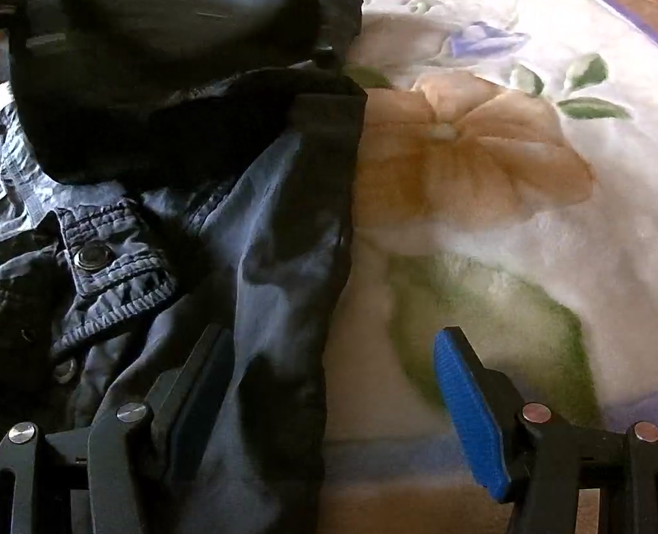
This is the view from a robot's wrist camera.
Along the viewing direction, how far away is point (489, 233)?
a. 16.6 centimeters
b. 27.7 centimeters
a.
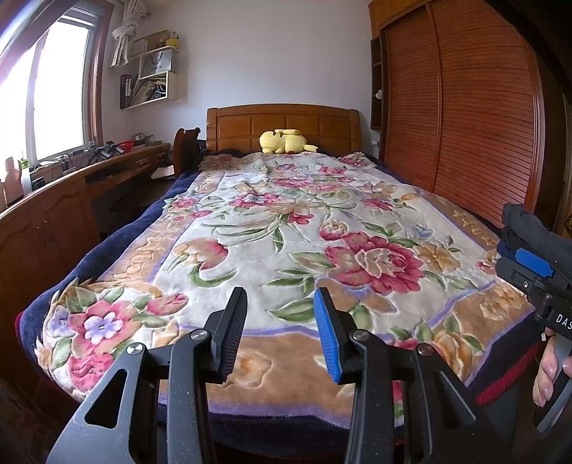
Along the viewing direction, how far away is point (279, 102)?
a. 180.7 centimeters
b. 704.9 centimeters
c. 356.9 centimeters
a.
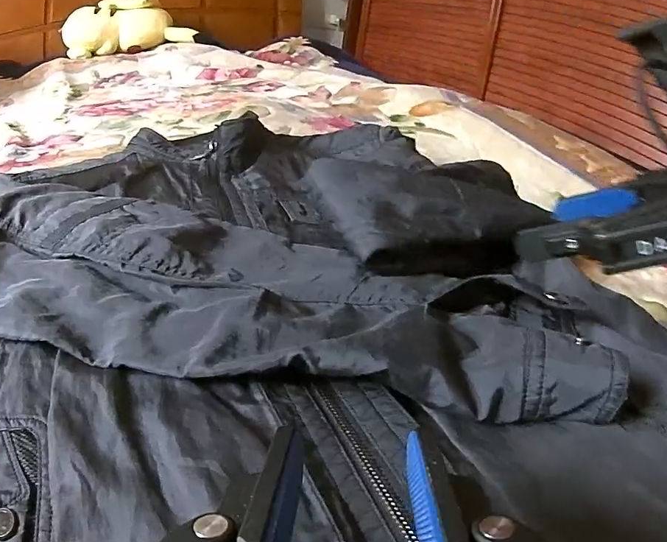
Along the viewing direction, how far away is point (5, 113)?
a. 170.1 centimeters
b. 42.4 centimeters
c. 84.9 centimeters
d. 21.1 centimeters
c.
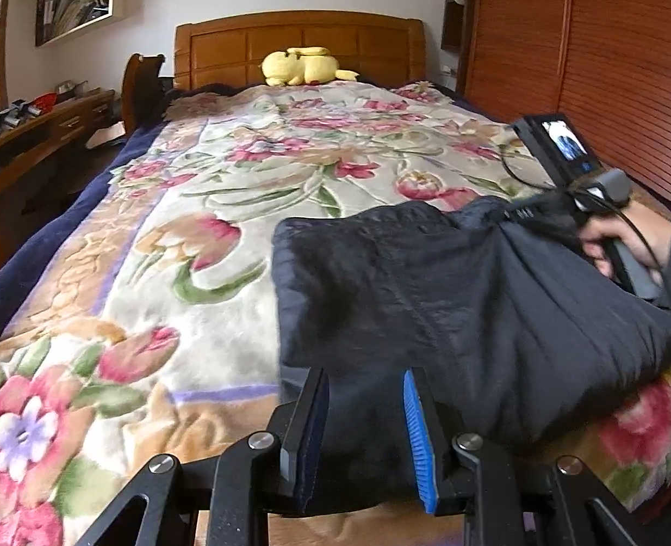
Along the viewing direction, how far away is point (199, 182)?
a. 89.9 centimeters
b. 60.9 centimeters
b.
